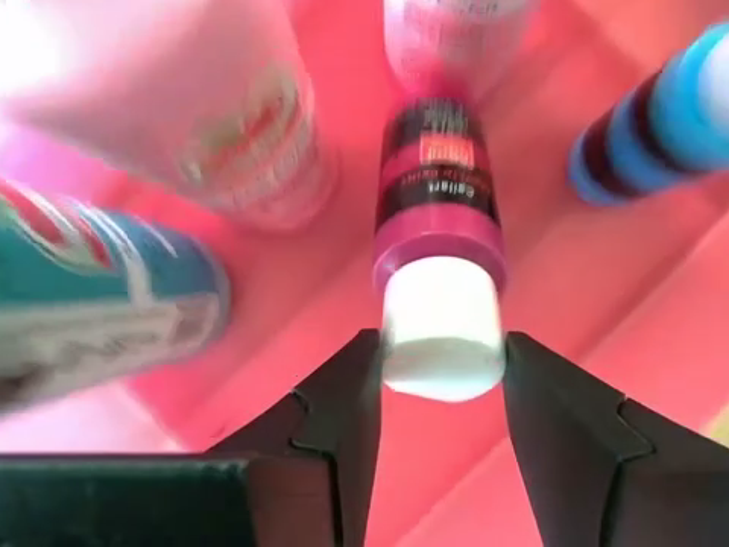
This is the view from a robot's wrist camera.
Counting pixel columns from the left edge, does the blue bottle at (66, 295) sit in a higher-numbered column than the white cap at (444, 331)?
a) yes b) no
b
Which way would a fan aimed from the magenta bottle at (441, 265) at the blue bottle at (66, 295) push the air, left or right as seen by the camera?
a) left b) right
a
